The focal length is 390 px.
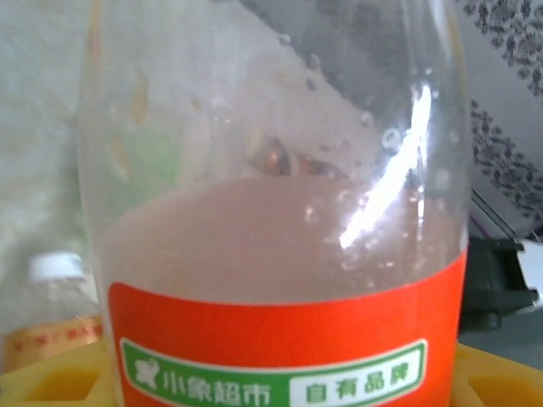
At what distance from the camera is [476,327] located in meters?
0.349

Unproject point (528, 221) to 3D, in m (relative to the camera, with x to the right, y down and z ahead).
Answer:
(0.461, 0.033, 0.684)

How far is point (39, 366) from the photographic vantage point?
7.2cm

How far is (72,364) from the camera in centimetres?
7.3

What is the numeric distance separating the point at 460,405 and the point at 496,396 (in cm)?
1.2

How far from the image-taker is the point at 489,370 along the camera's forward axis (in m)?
0.070

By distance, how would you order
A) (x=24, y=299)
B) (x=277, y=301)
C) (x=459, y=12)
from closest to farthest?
(x=277, y=301) < (x=24, y=299) < (x=459, y=12)

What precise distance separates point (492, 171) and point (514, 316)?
9.38 inches

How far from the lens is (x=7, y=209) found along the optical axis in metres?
0.287

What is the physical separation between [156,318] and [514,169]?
71.3 centimetres

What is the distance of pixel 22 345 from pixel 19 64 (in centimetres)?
23.9

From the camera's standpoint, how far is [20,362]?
21.4 centimetres

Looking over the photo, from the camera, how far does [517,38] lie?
0.501m

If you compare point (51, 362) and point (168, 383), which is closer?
point (168, 383)

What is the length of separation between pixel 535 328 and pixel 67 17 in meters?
0.775

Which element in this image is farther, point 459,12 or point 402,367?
point 459,12

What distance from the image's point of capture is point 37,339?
217mm

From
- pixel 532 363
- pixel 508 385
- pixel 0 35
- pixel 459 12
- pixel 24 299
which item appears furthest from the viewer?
pixel 532 363

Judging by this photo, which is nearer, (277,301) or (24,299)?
(277,301)

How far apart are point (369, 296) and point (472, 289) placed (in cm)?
35.5

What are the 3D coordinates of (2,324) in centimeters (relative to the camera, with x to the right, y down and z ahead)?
(-17.7, 8.0, 26.0)

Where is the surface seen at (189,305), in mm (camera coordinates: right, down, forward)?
(-9, 12, 45)

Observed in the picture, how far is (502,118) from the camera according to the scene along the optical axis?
0.579 metres
